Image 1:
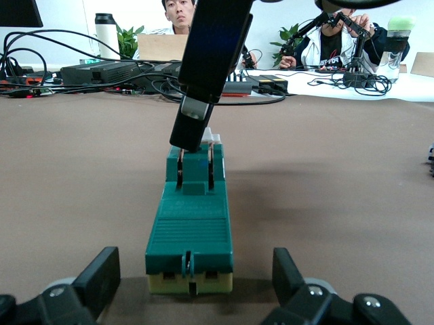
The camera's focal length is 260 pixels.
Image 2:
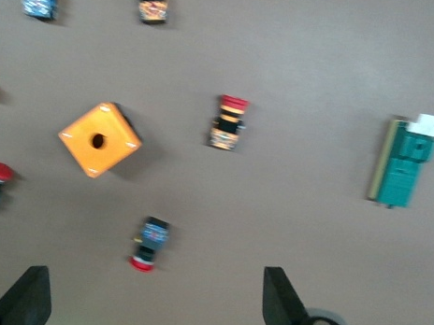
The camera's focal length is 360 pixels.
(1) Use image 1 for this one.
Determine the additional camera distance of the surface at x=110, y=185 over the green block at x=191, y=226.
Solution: by 0.098 m
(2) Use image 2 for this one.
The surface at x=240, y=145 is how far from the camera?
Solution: Approximately 0.545 m.
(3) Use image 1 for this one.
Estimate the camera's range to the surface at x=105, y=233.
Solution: The depth is 0.185 m.
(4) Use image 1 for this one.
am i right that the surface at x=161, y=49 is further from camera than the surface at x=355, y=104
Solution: yep
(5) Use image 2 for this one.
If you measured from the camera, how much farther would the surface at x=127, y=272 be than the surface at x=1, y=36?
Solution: Approximately 0.080 m.
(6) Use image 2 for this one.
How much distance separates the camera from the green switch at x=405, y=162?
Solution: Looks like 0.526 m.
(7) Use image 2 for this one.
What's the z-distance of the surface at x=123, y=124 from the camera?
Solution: Depth: 0.477 m.
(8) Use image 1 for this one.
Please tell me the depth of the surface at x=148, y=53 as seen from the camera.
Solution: Maybe 1.054 m.
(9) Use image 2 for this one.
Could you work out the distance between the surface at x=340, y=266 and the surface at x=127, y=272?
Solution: roughly 0.339 m
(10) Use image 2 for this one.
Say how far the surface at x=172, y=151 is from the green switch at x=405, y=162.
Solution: About 0.330 m.
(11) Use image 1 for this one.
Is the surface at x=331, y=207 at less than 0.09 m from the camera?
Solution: nope
